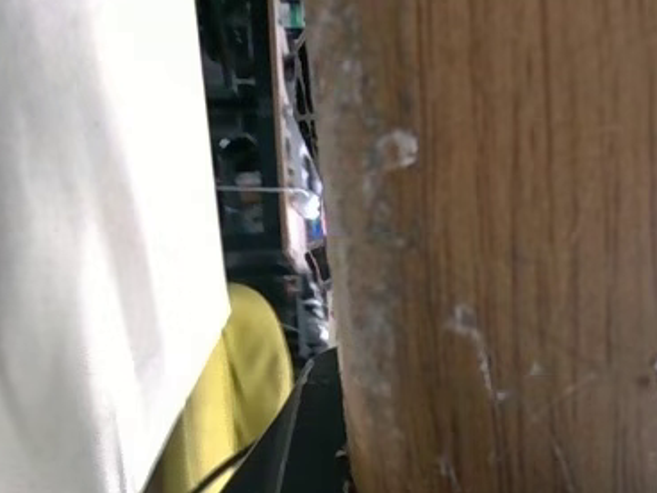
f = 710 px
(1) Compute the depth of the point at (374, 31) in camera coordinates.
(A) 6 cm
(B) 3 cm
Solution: A
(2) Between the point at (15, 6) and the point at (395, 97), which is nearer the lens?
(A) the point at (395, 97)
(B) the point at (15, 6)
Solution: A
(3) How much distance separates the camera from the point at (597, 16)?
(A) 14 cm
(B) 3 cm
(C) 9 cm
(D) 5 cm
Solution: D
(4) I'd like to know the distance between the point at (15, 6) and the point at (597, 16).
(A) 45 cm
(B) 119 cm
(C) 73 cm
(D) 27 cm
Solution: D
